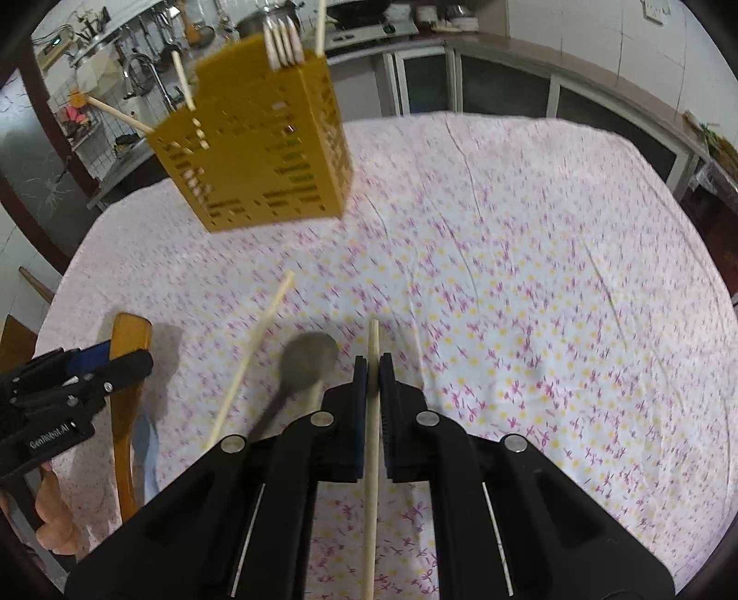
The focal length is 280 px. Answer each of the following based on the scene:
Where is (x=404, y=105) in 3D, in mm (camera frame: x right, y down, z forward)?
(151, -794, 1005)

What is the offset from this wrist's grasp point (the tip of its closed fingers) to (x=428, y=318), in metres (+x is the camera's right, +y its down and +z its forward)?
(0.034, -0.022, 0.037)

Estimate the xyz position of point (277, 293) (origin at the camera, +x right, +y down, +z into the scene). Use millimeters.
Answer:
(-65, 0, 197)

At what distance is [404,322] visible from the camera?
0.551 feet

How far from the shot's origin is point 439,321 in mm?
164

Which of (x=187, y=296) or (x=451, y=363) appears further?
(x=187, y=296)

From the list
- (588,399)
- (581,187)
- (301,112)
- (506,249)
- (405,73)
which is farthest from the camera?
(405,73)

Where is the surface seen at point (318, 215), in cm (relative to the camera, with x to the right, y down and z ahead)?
(-4.2, -6.6, 23.2)

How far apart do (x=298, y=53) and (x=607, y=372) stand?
0.275 m

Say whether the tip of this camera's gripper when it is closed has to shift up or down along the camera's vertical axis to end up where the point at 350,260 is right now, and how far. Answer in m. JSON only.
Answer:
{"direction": "up", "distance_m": 0.060}

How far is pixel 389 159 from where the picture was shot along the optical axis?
0.264m

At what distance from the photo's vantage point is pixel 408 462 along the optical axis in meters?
0.067

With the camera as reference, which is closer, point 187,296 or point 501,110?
point 187,296

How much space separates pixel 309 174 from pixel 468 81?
1206 millimetres

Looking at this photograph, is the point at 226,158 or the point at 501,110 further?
the point at 501,110

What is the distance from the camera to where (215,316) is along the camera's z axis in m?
0.196

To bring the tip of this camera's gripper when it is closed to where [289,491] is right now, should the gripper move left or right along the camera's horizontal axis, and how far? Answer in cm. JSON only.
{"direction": "left", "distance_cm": 1.9}

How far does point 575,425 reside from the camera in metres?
0.113

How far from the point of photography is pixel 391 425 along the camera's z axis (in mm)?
79

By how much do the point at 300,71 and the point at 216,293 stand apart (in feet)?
0.575

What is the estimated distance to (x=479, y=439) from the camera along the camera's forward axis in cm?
7.1

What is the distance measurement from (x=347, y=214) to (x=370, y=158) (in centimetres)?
8.6

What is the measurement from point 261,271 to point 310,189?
0.075m

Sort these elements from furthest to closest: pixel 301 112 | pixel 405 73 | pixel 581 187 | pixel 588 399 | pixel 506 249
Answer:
1. pixel 405 73
2. pixel 581 187
3. pixel 506 249
4. pixel 301 112
5. pixel 588 399

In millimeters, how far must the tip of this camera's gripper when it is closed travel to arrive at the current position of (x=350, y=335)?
44

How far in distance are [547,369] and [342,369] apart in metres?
0.119

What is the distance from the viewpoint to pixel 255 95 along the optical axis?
142 mm
